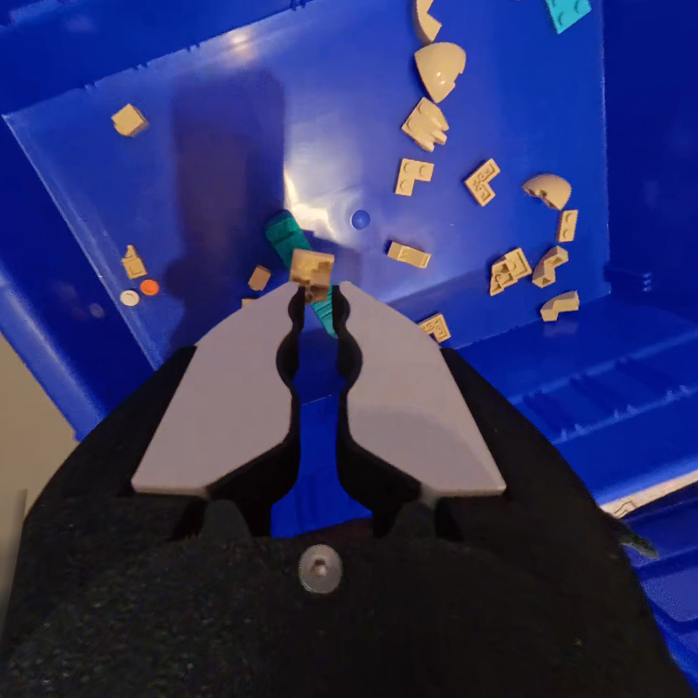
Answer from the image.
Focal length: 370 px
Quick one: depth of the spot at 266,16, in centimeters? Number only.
13.6
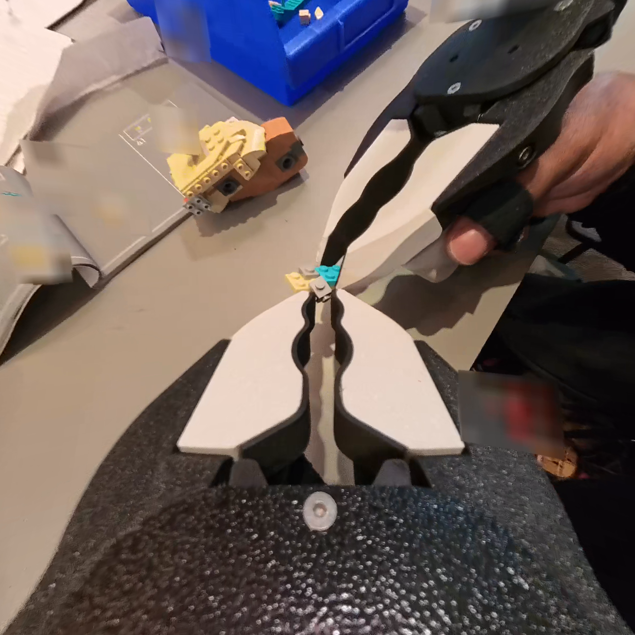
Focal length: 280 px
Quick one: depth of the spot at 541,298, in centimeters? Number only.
27.7
